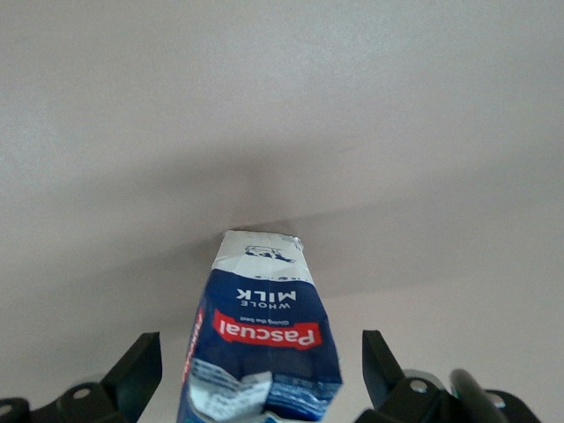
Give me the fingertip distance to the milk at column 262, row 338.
0.1 centimeters.
